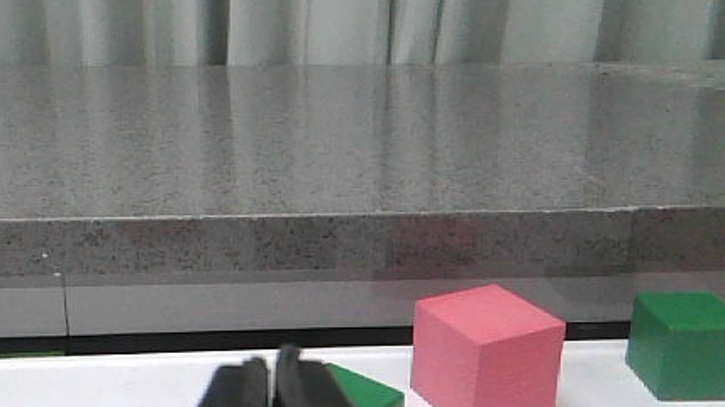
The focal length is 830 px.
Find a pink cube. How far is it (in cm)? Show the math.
Location: (488, 346)
Edge pixels: (414, 356), (559, 364)
Size in the image = √((559 - 414)² + (364 - 356)²) = 145 px
Actual size ≈ 8.1 cm
Depth = focal length · actual size / size in the image = 830 · 8.1 / 145 = 46.4 cm
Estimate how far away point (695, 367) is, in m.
0.489
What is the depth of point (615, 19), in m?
1.167
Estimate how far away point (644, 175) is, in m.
0.605
